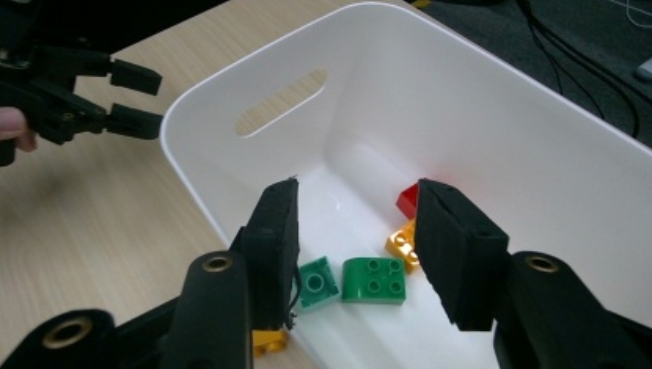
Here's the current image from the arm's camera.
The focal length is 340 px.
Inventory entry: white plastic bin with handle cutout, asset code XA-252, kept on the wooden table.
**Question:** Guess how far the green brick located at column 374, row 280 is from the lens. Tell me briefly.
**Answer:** Looks like 25.6cm.

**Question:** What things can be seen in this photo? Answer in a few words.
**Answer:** White bin, toy bricks, black grippers, table, cables

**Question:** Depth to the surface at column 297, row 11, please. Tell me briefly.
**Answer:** Looks like 47.1cm.

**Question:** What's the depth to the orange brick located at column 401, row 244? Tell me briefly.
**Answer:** Maybe 27.2cm.

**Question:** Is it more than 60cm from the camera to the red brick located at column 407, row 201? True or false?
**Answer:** False

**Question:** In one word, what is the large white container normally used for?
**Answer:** Storage

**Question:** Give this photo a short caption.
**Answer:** Gripper over a bin of toy bricks

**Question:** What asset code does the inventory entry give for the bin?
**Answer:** The bin's asset code is XA-252.

